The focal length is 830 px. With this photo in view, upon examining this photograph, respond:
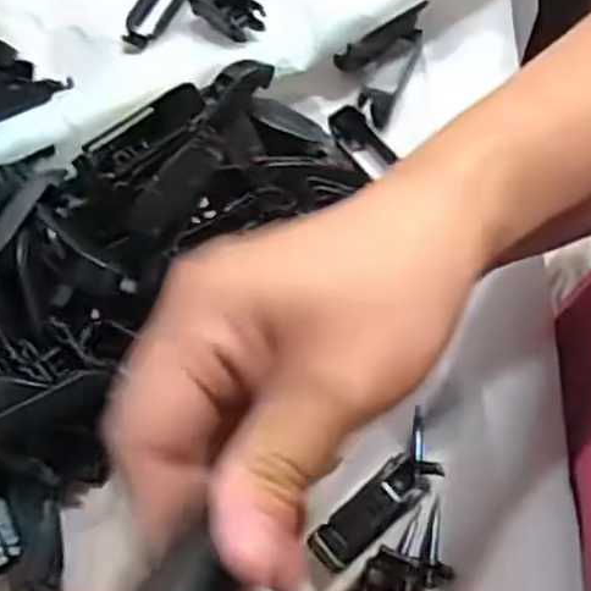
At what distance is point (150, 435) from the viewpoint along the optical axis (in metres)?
0.192

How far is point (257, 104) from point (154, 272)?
0.309ft

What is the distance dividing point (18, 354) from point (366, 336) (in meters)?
0.172

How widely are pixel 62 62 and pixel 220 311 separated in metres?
0.242

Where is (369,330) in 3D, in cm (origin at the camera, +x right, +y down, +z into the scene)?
(1.7, 0.8, 19.5)

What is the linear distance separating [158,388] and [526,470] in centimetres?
17.5

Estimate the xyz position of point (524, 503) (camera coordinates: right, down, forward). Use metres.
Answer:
(0.084, 0.077, 0.310)

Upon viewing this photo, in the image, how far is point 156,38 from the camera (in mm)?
388

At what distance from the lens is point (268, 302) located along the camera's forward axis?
193 mm

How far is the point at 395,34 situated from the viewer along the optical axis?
1.264ft

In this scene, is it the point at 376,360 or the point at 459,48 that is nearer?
the point at 376,360

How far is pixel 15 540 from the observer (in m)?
0.301

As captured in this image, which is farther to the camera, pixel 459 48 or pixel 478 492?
pixel 459 48

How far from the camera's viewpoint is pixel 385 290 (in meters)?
0.198

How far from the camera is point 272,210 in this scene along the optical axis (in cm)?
33.2

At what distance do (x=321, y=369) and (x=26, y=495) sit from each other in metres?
0.169

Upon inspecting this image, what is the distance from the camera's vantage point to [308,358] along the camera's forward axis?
19.4 centimetres

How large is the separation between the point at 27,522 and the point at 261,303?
0.552 ft

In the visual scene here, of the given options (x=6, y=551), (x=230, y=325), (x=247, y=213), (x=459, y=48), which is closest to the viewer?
(x=230, y=325)

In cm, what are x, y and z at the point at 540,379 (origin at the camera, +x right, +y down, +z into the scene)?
(9.5, 3.2, 32.4)

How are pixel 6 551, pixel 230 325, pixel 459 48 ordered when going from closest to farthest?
pixel 230 325 < pixel 6 551 < pixel 459 48

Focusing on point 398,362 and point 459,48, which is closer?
point 398,362

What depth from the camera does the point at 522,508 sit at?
310mm
